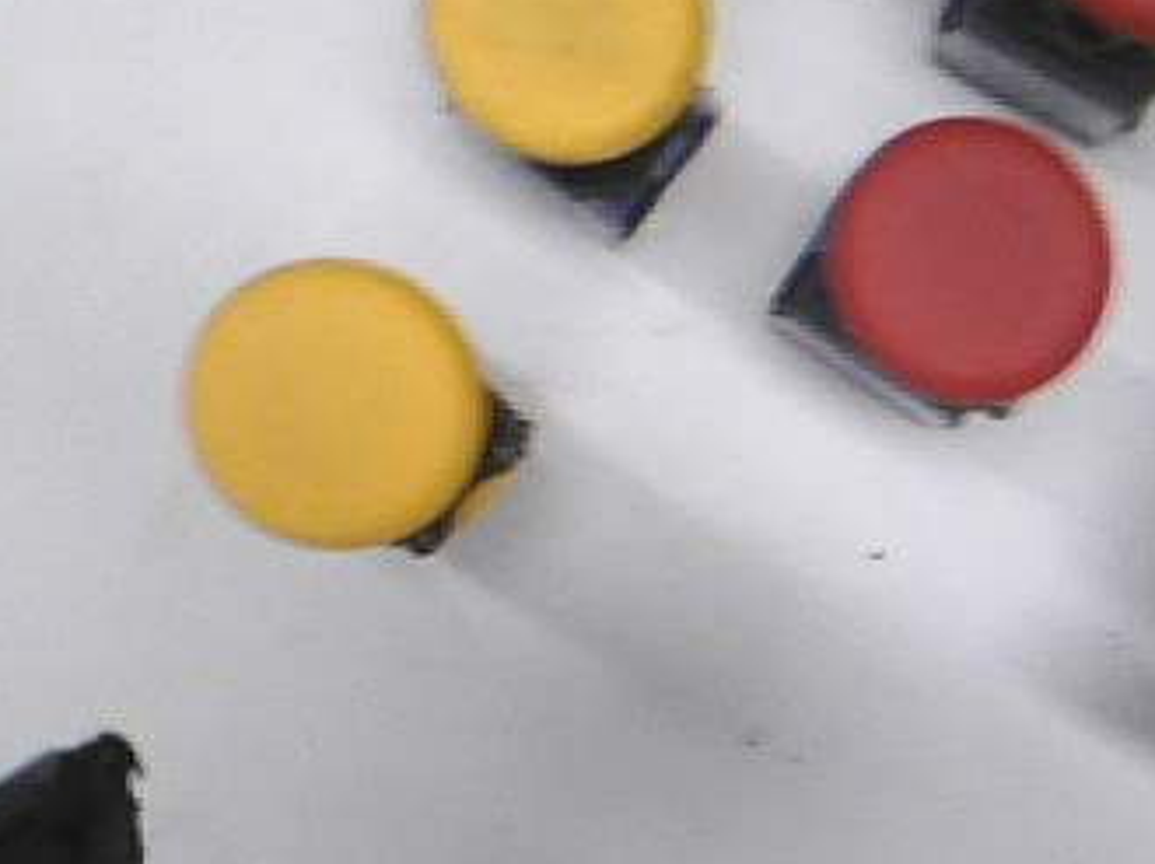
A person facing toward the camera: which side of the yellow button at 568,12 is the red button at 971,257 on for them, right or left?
Left
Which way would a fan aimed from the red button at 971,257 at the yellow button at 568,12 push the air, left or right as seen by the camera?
Left
